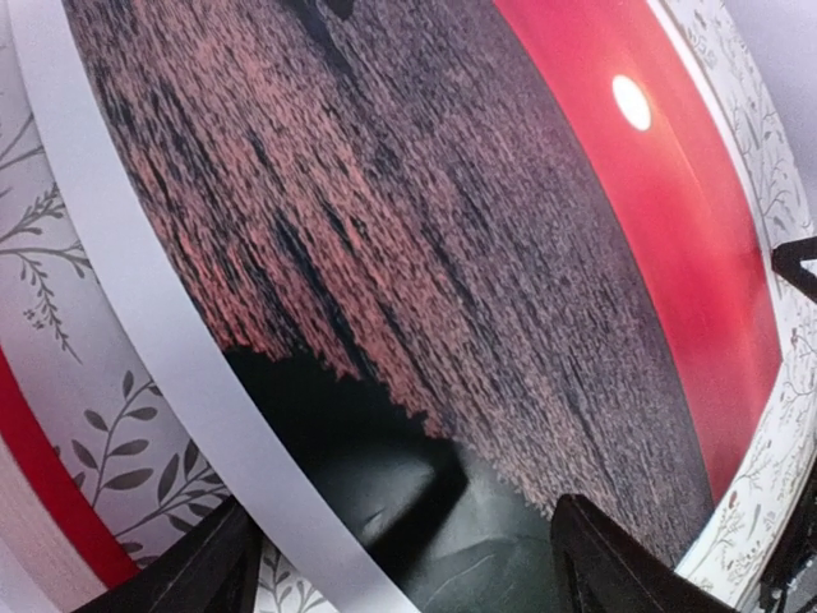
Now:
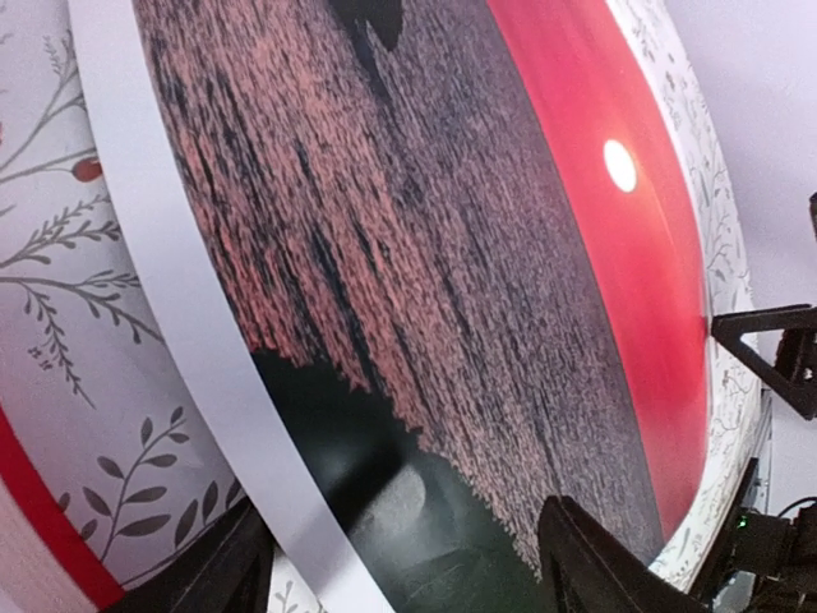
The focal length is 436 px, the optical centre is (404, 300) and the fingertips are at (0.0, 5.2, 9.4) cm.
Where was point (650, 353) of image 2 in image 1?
[687, 302]
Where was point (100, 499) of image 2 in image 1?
[87, 452]
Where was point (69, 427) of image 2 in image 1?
[59, 382]
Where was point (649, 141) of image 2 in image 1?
[661, 73]
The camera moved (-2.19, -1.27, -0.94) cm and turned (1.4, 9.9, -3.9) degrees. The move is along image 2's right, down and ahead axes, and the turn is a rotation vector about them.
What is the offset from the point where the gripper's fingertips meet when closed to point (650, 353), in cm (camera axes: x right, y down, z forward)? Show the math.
Match in image 1: (687, 302)
Lens distortion: too large to triangulate
Estimated depth: about 19.5 cm
Right of the camera: about 12.4 cm
Down from the camera: about 2.7 cm
Offset = (right, down, depth) - fingertips = (12.4, 2.7, 19.5) - (0.0, 5.2, 9.4) = (12.4, -2.5, 10.1) cm
Between the fingers? no
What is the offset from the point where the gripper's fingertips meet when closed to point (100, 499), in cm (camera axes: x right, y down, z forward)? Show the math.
Match in image 1: (87, 452)
Lens distortion: too large to triangulate
Estimated depth: about 7.5 cm
Right of the camera: about -6.9 cm
Down from the camera: about 4.6 cm
Offset = (right, down, depth) - fingertips = (-6.9, 4.6, 7.5) - (0.0, 5.2, 9.4) = (-6.9, -0.6, -1.9) cm
Between the fingers? no
